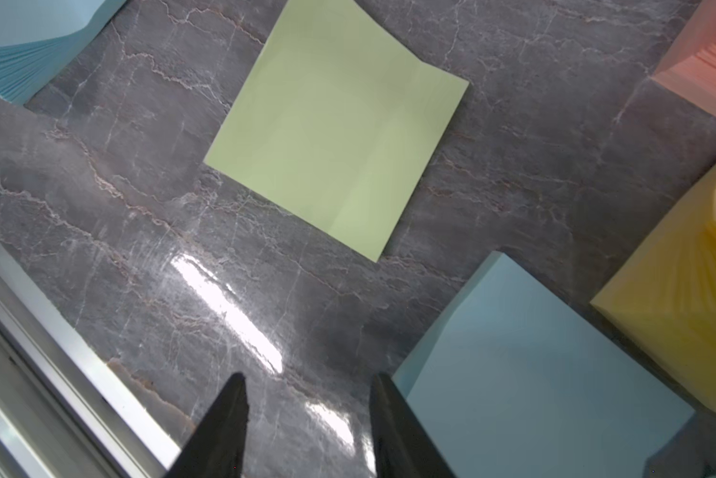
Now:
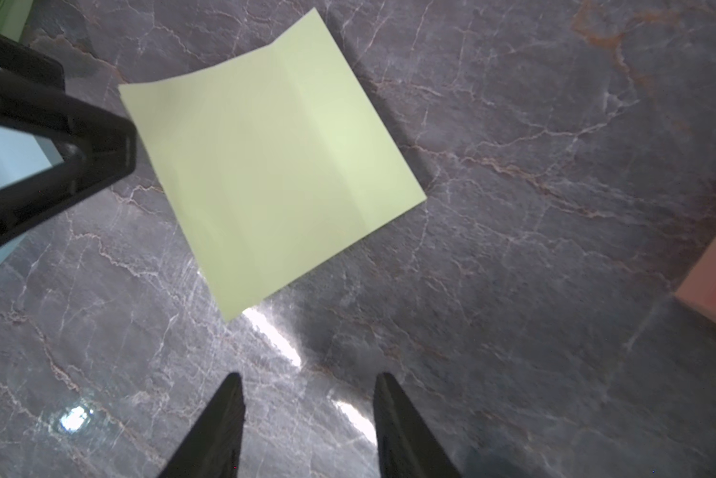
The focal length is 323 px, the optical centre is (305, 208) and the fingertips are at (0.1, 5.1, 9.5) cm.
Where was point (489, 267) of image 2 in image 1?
[508, 64]
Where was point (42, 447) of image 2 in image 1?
[80, 256]
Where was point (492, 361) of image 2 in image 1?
[511, 139]
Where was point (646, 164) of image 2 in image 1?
out of view
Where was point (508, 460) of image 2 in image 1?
[523, 219]
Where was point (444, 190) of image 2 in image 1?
[472, 4]
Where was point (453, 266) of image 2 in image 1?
[479, 65]
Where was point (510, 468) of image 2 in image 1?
[524, 227]
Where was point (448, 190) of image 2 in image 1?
[476, 4]
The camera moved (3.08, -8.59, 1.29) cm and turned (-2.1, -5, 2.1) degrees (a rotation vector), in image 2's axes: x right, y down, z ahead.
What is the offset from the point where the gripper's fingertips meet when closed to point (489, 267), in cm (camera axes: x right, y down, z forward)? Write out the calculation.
In image 1: (508, 64)
Lens distortion: small
Corrected for the turn = (508, 64) rotated by (2.1, 5, -2.1) degrees = (548, 31)
Disparity in y = 31 − 267 = -236 px
Pixels from centre = 31 − 208 = -177 px
Depth = (focal length × move down − pixels from centre × move ahead) / disparity = (323 × (-8.59) − (-177) × 1.29) / (-236) = (-2774.57 − (-228.33)) / (-236) = -2546.24 / (-236) = 10.8 cm
Right of the camera ≈ 6.1 cm
Down from the camera ≈ 1.8 cm
Offset = (right, down, depth) − fingertips = (6.1, 1.8, 10.8) − (0.1, 5.1, 9.5) = (6.0, -3.3, 1.3) cm
If I closed now, would that point be between the fingertips? no
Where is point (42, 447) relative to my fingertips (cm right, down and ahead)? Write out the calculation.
In image 1: (80, 256)
Lens distortion: small
Corrected for the turn = (80, 256) rotated by (2.1, 5, -2.1) degrees = (122, 249)
Disparity in y = 249 − 447 = -198 px
Pixels from centre = 249 − 208 = 41 px
Depth = (focal length × move down − pixels from centre × move ahead) / disparity = (323 × (-8.59) − 41 × 1.29) / (-198) = (-2774.57 − 52.89) / (-198) = -2827.46 / (-198) = 14.3 cm
Right of the camera ≈ -11.7 cm
Down from the camera ≈ 9.9 cm
Offset = (right, down, depth) − fingertips = (-11.7, 9.9, 14.3) − (0.1, 5.1, 9.5) = (-11.8, 4.8, 4.8) cm
If I closed now, would that point be between the fingertips? no
